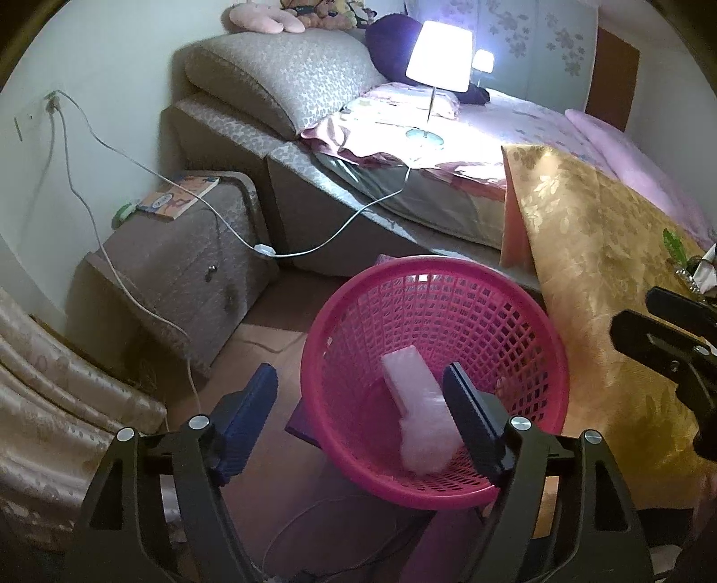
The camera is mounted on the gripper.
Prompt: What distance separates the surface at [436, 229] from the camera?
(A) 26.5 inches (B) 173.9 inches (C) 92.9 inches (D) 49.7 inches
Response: A

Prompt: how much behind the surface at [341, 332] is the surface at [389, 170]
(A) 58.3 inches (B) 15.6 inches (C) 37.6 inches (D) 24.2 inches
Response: B

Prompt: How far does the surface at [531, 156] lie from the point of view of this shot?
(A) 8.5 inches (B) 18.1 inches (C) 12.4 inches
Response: C

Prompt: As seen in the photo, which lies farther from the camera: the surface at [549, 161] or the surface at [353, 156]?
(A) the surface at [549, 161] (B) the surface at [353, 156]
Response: B

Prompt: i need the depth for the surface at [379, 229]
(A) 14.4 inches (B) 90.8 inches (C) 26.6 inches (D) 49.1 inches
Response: C

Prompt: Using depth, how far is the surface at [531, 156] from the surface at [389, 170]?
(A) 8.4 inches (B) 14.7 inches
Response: B

